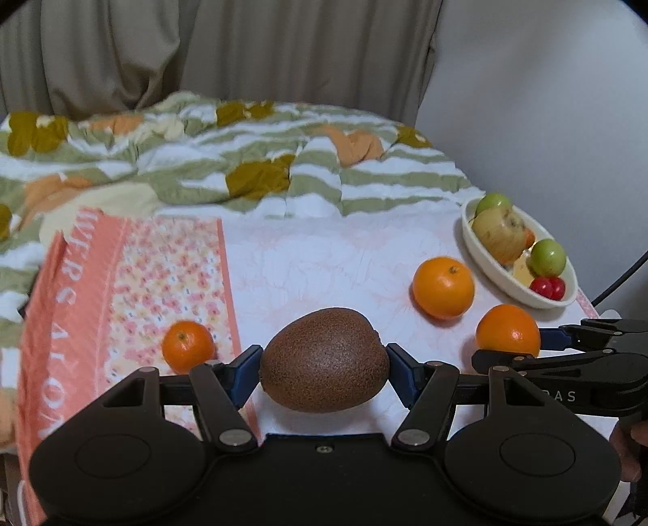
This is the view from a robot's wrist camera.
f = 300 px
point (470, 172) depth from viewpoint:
1.067m.
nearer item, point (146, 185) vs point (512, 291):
Point (512, 291).
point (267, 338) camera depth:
0.223m.
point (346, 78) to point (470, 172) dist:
0.712m.
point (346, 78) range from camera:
1.178m.
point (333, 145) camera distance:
0.761m.
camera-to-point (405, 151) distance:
0.925m.
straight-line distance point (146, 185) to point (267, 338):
0.525m.
